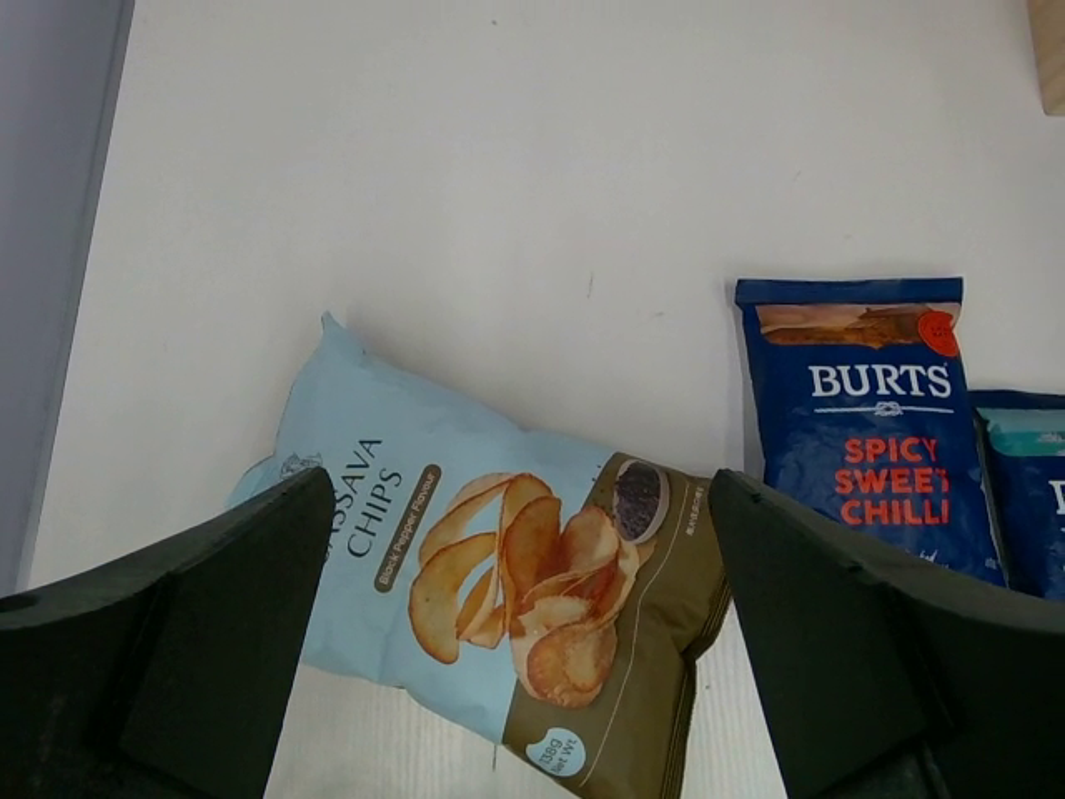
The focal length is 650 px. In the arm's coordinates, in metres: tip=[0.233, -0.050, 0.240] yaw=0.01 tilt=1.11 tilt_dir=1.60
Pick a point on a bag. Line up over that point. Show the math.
Bag: pixel (526, 578)
Spot straight below the gripper: (542, 528)
Gap right in the picture ≈ -0.007 m
Gap up in the picture ≈ -0.023 m
Picture right, in the arm's axes = (cos(yaw), sin(yaw)) = (cos(0.01), sin(0.01)) = (1.000, 0.010)
Picture up, in the arm's axes = (-sin(yaw), cos(yaw)) = (-0.010, 1.000)
Move = gap right * picture right + gap up * picture up = -0.007 * (1.000, 0.010) + (-0.023) * (-0.010, 1.000) = (-0.007, -0.023) m
Target = tip + move = (0.233, -0.050) + (-0.007, -0.023) = (0.226, -0.073) m
Distance to move = sqrt((-0.007)^2 + (-0.023)^2) = 0.024 m
Lined up before moving (within 0.02 m)? 0.024 >= 0.02, so no
